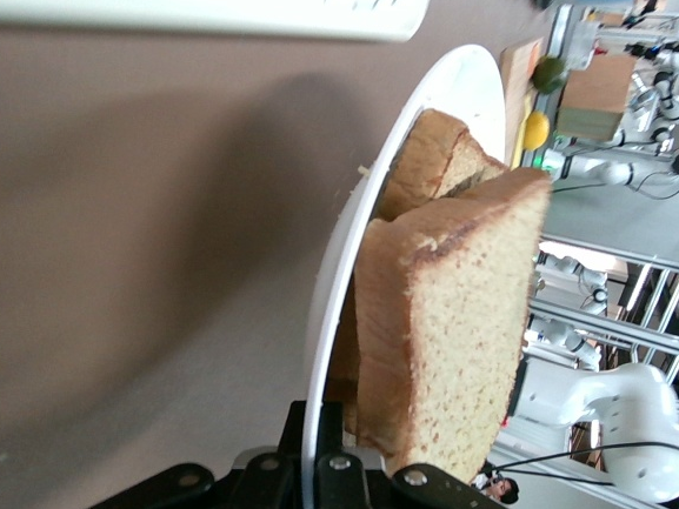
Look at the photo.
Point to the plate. <458, 86>
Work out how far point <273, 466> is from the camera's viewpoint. 116 mm
